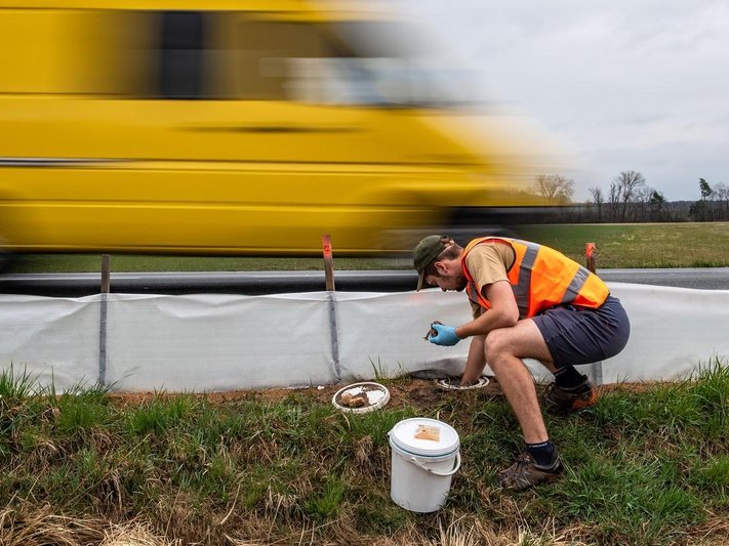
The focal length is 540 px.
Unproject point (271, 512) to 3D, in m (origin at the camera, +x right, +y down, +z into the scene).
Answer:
(-0.49, 1.26, 2.83)

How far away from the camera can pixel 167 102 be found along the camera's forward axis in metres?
4.46

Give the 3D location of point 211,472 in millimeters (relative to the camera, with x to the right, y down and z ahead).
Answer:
(-846, 1106, 2978)

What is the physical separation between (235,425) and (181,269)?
28.7 feet

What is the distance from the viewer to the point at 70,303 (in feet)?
12.5

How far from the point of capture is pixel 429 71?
180 inches

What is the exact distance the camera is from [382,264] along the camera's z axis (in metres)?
5.10

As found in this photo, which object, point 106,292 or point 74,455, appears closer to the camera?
point 74,455

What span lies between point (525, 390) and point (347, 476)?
1.09 meters

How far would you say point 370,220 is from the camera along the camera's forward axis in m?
4.61

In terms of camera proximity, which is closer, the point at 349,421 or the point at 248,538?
the point at 248,538

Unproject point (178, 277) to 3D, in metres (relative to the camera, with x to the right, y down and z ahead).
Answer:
(-2.82, 0.06, 8.16)

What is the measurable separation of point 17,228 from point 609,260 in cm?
1157

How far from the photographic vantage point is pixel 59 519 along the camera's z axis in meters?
2.73

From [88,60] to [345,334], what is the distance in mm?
3116

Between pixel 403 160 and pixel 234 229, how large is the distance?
5.10ft

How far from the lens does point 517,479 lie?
294 cm

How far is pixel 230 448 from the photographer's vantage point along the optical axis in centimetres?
316

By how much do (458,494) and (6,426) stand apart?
8.73ft

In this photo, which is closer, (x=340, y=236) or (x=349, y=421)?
(x=349, y=421)

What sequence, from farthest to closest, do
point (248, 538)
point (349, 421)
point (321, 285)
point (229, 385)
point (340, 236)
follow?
point (321, 285), point (340, 236), point (229, 385), point (349, 421), point (248, 538)

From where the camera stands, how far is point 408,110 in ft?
14.8

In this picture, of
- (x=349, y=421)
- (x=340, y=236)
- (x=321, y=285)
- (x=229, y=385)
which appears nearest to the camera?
(x=349, y=421)
